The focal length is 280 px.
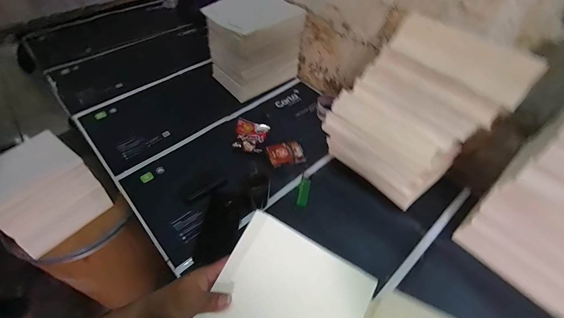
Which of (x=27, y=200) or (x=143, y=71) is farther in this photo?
(x=143, y=71)

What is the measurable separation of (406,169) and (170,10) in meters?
1.236

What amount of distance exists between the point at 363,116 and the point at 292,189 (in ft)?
0.750

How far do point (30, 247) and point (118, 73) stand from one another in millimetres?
633

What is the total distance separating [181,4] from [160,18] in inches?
5.14

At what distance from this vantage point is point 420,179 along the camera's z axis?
50.0cm

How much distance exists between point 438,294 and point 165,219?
1.800 ft

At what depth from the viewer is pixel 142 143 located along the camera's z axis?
736mm

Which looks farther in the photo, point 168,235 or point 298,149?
point 298,149

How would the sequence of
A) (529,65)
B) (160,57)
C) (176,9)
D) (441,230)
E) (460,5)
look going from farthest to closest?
(176,9), (160,57), (441,230), (460,5), (529,65)

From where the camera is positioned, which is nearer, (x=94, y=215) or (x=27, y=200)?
(x=27, y=200)

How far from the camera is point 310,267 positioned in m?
0.366

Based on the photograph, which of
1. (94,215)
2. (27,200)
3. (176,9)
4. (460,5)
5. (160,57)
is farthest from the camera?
(176,9)

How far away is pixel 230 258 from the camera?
0.388 m

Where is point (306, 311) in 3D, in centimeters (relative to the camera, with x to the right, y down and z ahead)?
(3.1, 18.6, 34.8)

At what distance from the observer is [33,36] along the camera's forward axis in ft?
3.686

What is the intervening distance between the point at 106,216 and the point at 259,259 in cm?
68.2

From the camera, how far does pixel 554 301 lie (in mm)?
470

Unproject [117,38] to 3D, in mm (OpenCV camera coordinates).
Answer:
(-750, -547, 1288)

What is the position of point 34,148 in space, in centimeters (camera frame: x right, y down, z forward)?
(-66.6, -2.9, 77.0)

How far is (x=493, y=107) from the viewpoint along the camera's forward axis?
0.421 meters

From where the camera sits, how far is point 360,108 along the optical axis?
564mm

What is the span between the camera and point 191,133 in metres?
0.760
